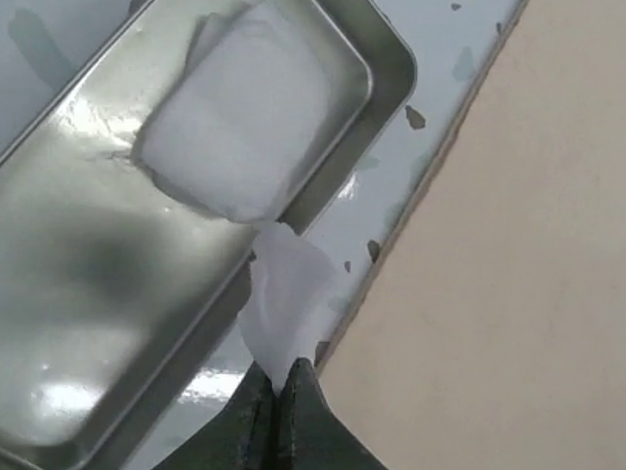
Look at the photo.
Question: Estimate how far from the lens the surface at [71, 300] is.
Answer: 205 mm

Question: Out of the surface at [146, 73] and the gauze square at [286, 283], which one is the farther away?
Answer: the surface at [146, 73]

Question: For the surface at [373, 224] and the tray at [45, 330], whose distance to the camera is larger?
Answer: the surface at [373, 224]

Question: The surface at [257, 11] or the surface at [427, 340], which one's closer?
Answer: the surface at [257, 11]

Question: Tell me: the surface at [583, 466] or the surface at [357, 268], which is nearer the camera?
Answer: the surface at [357, 268]

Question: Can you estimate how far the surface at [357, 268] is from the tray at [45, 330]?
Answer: 124 mm

